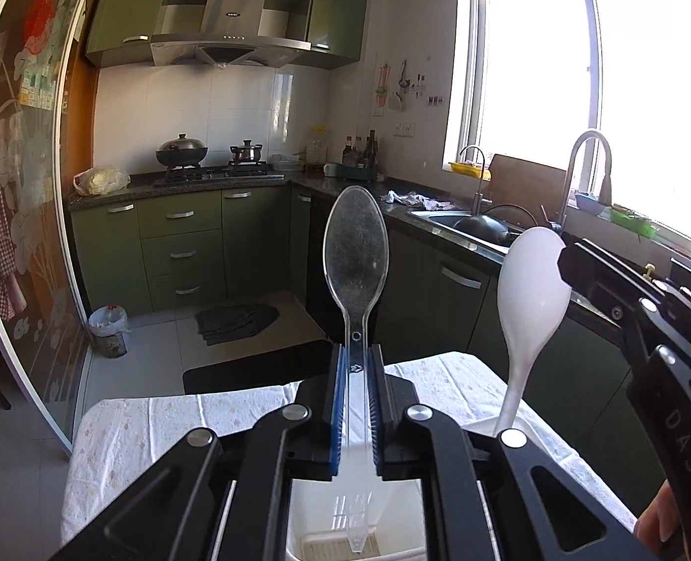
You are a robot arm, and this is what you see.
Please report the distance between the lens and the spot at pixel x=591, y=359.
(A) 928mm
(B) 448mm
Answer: (B)
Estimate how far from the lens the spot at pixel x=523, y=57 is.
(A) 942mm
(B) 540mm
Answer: (A)
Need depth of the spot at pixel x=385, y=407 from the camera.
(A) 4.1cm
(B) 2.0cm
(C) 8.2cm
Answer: (C)
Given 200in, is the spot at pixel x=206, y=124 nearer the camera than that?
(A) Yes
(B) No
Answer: (A)
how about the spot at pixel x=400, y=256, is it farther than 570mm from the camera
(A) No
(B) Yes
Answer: (B)
